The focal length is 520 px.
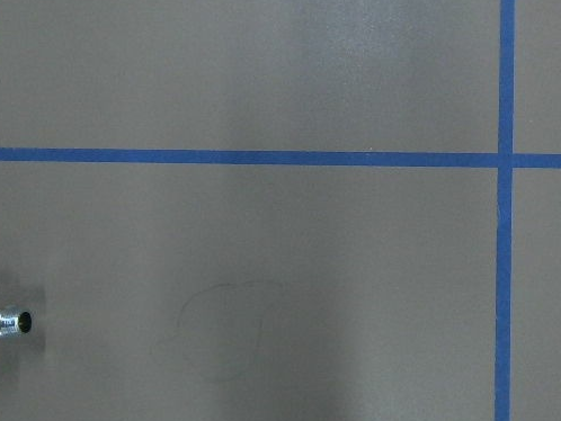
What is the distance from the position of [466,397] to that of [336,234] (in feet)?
0.478

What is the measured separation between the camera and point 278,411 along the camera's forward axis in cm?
37.1

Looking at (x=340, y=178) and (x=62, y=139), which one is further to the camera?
(x=62, y=139)

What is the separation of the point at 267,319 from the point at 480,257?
158mm

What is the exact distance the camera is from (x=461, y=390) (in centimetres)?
35.5

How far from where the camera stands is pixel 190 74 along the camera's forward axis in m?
0.397

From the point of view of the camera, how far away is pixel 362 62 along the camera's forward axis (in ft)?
1.249

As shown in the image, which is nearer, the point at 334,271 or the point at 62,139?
the point at 334,271

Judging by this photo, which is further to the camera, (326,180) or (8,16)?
(8,16)

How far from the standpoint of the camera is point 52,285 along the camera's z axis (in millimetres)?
400

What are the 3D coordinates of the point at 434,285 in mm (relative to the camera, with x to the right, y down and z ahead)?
(109, 53, 362)

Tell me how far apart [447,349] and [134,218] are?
24.7 centimetres

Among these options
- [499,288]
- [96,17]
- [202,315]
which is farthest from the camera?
[96,17]

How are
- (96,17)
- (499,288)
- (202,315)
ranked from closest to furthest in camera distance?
(499,288) → (202,315) → (96,17)

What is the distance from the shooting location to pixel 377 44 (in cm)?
38.0

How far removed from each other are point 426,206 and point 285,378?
0.524 ft

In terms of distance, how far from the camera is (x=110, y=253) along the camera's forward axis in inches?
15.58

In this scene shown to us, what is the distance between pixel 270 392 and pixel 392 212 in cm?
15.6

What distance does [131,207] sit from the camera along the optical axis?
1.300 feet

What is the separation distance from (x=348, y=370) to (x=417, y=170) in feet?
0.498

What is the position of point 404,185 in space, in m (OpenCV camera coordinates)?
(0.090, -0.018, 0.370)

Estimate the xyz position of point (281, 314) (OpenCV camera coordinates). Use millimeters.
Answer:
(1, 75, 376)

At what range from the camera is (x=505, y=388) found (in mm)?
351
